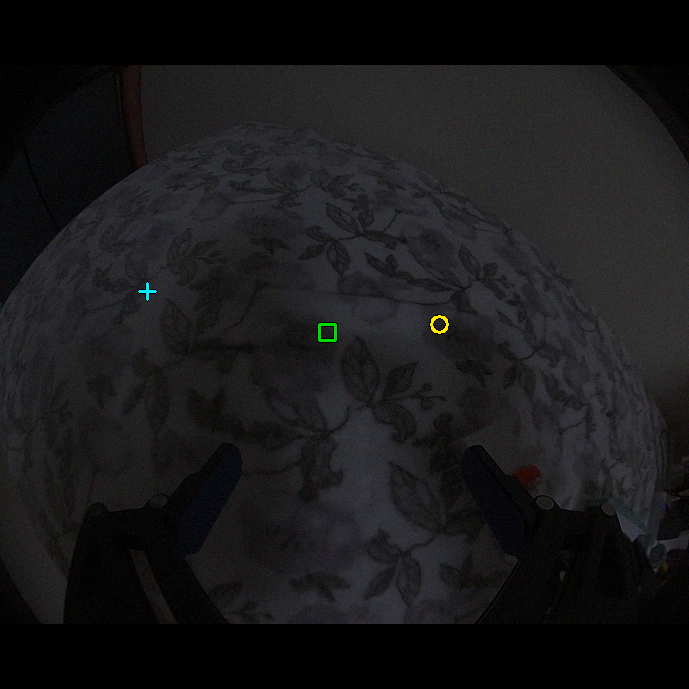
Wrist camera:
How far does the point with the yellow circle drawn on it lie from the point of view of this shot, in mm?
I'd estimate 196 millimeters.
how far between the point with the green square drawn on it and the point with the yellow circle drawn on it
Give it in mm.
roughly 86 millimeters
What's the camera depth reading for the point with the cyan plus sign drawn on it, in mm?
The camera is 171 millimeters from the point with the cyan plus sign drawn on it.
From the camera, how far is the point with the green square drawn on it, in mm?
Somewhere near 184 millimeters.
